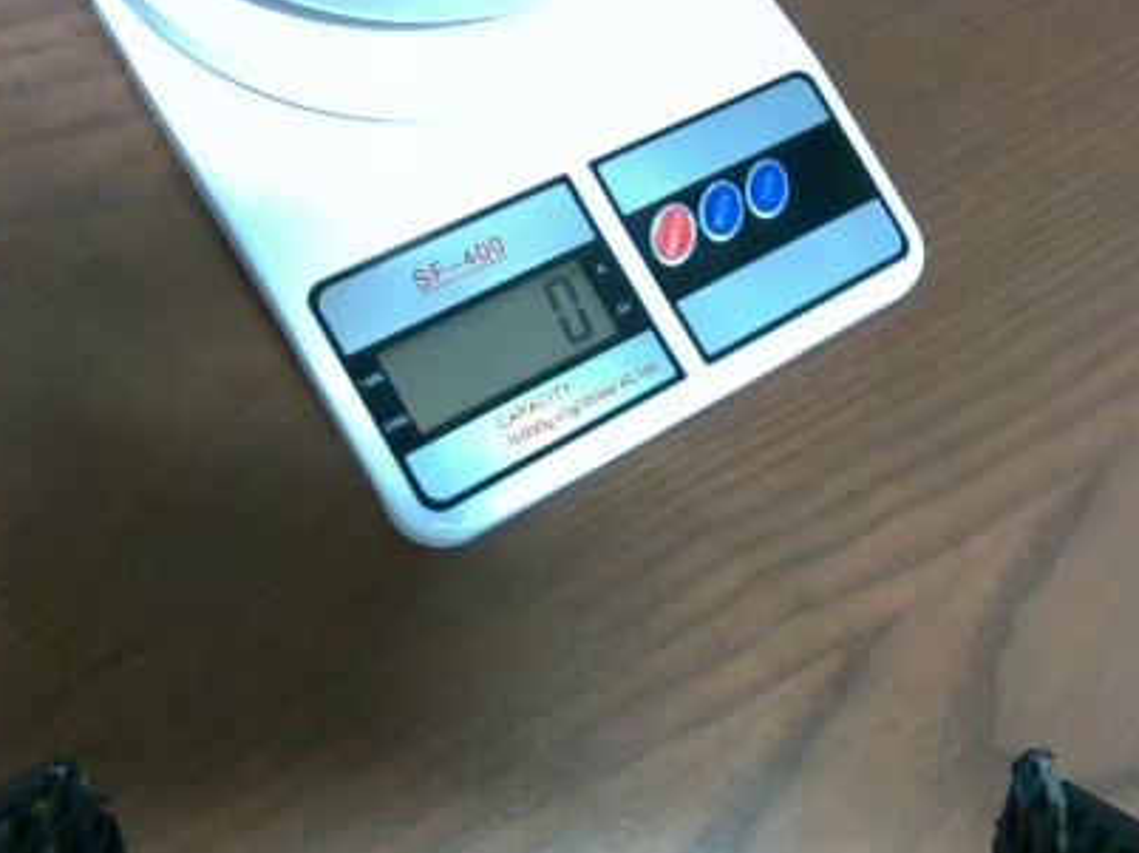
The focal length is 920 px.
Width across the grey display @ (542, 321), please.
20 mm
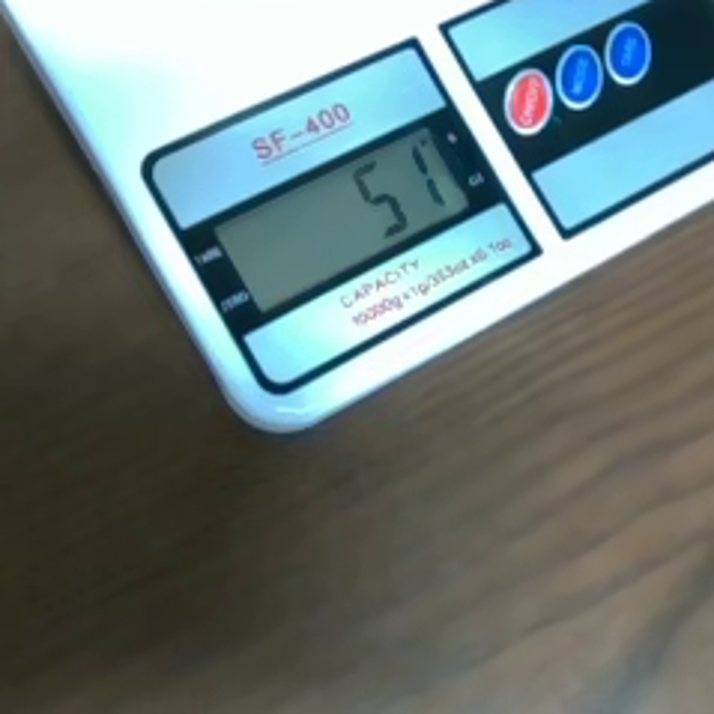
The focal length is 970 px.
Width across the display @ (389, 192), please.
19 mm
